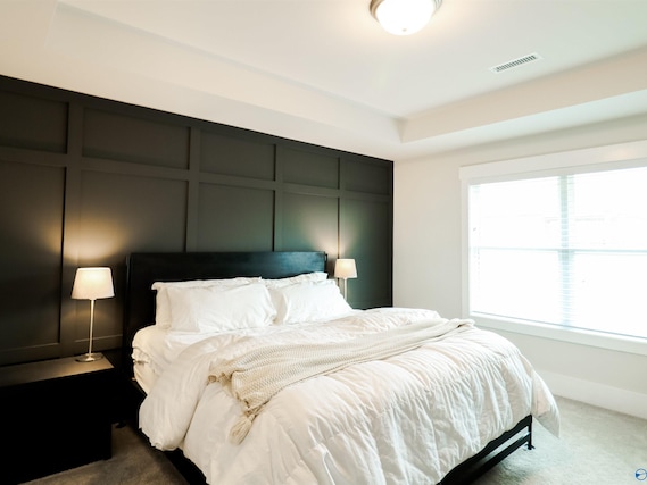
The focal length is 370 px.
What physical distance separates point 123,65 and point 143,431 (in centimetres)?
229

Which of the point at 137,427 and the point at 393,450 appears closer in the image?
the point at 393,450

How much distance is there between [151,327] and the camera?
2839 mm

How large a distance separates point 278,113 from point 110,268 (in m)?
1.89

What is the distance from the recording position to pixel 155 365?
8.03 ft

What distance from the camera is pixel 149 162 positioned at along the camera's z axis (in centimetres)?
316

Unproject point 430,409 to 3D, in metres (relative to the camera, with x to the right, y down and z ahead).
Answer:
(0.52, 0.81, 1.81)

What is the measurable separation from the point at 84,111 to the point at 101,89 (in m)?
0.25

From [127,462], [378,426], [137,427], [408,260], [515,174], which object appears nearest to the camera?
[378,426]

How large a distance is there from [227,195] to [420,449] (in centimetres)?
272

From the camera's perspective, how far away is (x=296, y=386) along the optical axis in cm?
161

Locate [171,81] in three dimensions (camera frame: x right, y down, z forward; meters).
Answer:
(-1.10, -1.16, 2.66)

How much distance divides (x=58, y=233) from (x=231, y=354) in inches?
70.4

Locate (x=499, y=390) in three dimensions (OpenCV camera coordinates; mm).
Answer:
(1044, 876, 2229)

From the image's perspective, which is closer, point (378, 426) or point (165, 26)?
point (378, 426)

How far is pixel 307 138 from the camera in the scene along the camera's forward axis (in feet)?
13.1

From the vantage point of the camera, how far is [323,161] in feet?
14.5

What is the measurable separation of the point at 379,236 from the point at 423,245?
1.96 ft

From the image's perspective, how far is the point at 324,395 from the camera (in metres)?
1.57

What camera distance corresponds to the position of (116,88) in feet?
8.90

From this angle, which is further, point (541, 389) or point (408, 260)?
point (408, 260)

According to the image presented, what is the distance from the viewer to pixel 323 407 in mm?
1512

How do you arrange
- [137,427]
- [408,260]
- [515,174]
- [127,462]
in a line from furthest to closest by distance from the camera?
1. [408,260]
2. [515,174]
3. [137,427]
4. [127,462]
